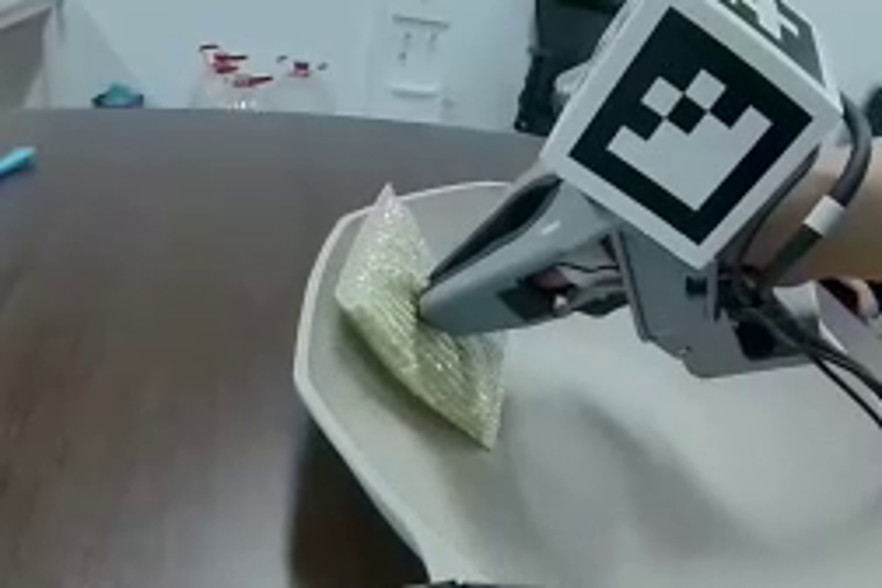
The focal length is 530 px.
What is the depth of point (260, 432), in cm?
26.8
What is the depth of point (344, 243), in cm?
26.9
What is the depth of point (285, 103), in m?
1.995
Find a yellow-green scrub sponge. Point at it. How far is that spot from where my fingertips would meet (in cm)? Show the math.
Where the fingertips would meet: pixel (495, 575), depth ≈ 11.0 cm
Yellow-green scrub sponge: pixel (453, 376), depth ≈ 26.6 cm
Forward = object depth - fingertip depth = 26.6 - 11.0 = 15.6 cm
Right of the fingertips ≈ -1.1 cm
Down from the fingertips ≈ -3.1 cm
Distance = √(forward² + right² + down²) = √(15.6² + (-1.1)² + (-3.1)²) = 15.9 cm
